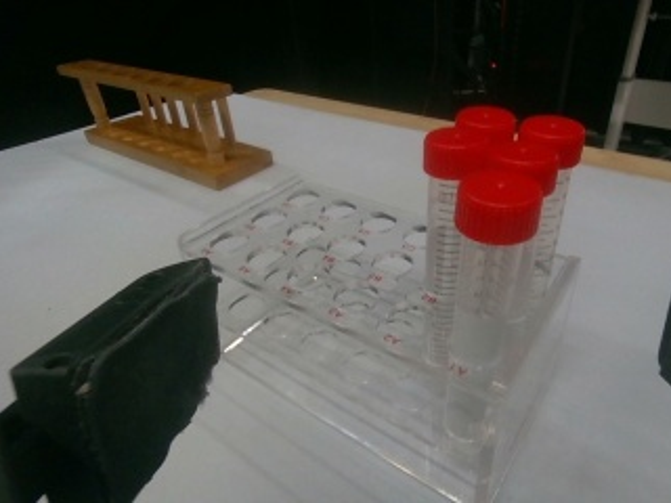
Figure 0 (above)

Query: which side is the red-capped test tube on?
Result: right
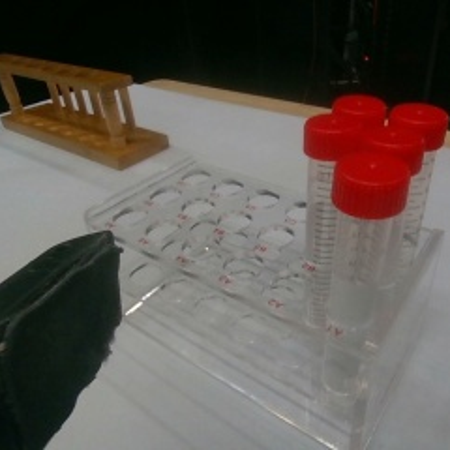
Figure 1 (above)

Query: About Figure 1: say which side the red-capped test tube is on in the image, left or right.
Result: right
